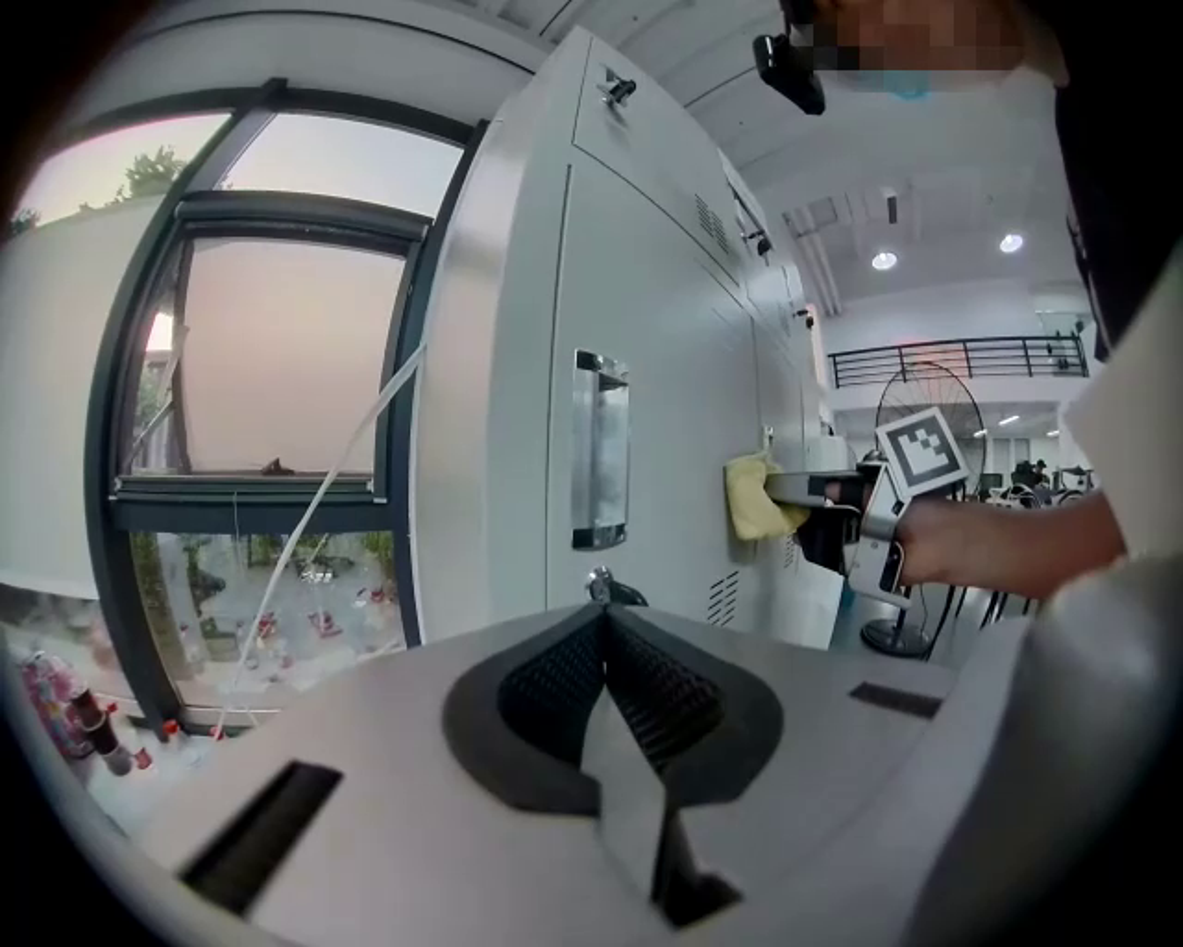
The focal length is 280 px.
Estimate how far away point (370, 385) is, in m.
0.69
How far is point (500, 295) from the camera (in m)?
0.12
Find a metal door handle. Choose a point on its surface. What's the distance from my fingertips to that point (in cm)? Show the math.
Where the fingertips would meet: pixel (617, 599), depth ≈ 11.0 cm
Metal door handle: pixel (599, 450), depth ≈ 15.4 cm
Ahead = object depth - fingertip depth = 15.4 - 11.0 = 4.4 cm
Right of the fingertips ≈ -0.7 cm
Down from the fingertips ≈ -6.5 cm
Straight-line distance = √(ahead² + right² + down²) = √(4.4² + (-0.7)² + (-6.5)²) = 7.9 cm
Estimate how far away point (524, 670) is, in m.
0.06
